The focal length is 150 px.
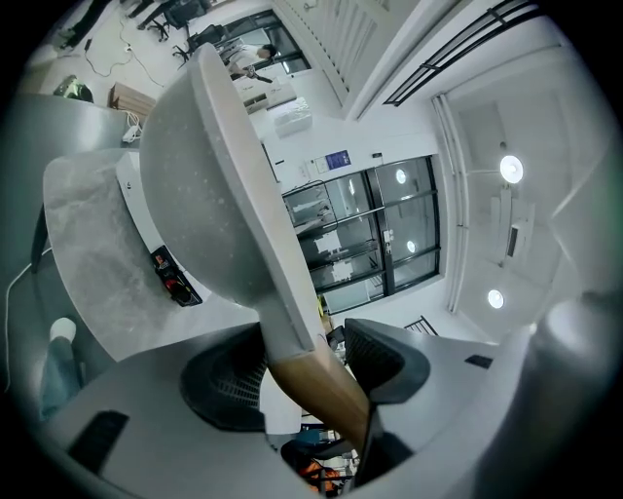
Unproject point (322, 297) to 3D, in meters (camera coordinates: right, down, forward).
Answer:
(0.362, 1.229, 3.615)

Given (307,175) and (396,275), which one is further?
(396,275)

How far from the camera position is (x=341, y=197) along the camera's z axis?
2.820 metres

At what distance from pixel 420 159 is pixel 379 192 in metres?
1.381

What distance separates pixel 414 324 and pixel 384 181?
4.058m

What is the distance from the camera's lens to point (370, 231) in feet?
10.093

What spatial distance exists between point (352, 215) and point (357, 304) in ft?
7.839

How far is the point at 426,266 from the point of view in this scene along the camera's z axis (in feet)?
11.321

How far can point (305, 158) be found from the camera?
7.530 feet

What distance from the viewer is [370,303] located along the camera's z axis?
3.650 meters

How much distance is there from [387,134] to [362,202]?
55.94 inches

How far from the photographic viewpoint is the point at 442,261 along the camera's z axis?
3206 mm

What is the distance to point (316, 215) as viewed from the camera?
2.662 metres

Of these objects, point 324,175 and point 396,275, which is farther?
point 396,275

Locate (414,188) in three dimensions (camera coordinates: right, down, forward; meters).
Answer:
(2.379, -1.370, 2.750)

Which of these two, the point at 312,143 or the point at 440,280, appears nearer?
the point at 312,143

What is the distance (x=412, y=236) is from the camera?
3139 millimetres
